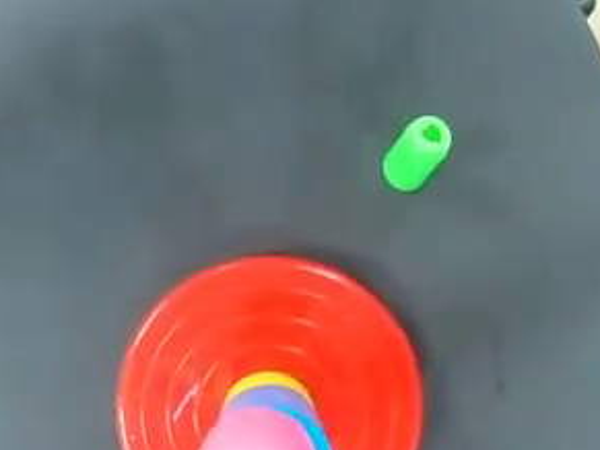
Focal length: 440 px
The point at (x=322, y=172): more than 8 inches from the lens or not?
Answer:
yes
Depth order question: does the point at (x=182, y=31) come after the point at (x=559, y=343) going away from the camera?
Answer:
yes
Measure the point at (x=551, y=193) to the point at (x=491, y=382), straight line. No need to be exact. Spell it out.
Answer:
five inches
